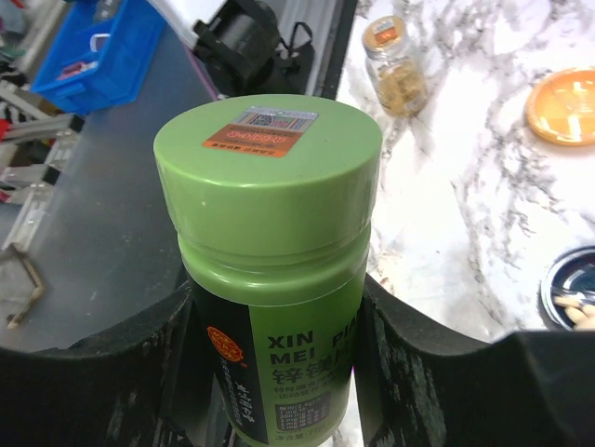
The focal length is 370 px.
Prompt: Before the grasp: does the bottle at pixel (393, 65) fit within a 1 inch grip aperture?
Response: no

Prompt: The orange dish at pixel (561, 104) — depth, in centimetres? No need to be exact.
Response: approximately 31 centimetres

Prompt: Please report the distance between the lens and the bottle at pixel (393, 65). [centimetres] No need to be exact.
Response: approximately 34 centimetres

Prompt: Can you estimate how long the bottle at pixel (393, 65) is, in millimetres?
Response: approximately 101 millimetres

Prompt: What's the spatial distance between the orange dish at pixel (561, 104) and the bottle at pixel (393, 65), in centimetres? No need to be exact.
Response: approximately 15 centimetres

